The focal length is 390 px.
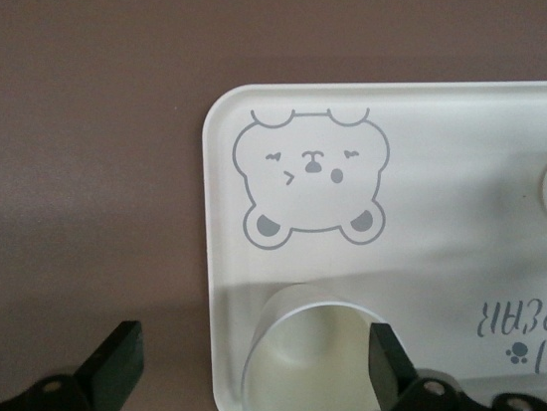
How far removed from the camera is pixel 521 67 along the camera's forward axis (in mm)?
262

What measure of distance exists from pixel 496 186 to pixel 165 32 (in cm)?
24.4

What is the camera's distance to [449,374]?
260mm

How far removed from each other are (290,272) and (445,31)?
195 millimetres

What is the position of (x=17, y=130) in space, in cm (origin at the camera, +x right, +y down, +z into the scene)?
(-16.1, -4.7, 24.2)

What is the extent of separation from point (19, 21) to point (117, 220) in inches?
5.49

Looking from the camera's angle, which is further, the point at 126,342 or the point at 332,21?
the point at 332,21

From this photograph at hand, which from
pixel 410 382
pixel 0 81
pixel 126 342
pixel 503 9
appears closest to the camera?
pixel 410 382

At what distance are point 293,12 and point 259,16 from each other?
0.92 inches

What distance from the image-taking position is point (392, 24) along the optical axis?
0.841 feet

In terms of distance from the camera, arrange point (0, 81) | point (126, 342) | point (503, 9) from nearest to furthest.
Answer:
1. point (126, 342)
2. point (0, 81)
3. point (503, 9)

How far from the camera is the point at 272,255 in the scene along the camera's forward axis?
9.88 inches

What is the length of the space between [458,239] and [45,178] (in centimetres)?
27.4

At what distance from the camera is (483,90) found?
25.2 centimetres

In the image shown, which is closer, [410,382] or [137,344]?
[410,382]

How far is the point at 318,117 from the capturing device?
0.825 ft

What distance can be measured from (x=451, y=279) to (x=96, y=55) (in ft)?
0.904

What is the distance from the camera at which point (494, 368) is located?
0.861 ft

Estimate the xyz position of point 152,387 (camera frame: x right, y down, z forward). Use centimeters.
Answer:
(-7.8, 11.7, 25.0)

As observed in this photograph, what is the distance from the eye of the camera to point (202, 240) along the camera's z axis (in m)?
0.250

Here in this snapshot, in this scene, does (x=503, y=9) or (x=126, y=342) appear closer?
(x=126, y=342)

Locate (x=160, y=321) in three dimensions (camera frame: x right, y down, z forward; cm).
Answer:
(-7.2, 7.5, 24.9)

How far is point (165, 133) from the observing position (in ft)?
0.814
